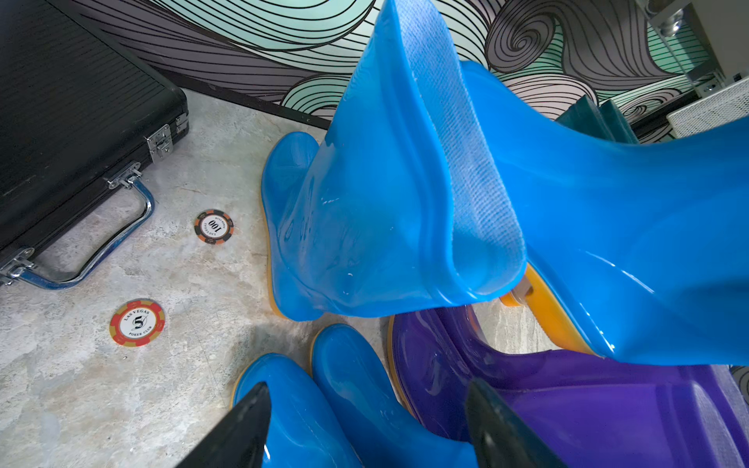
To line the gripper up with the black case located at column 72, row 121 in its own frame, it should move 0.255 m to the left and 0.071 m up.
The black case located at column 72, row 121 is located 0.321 m from the end effector's fingertips.
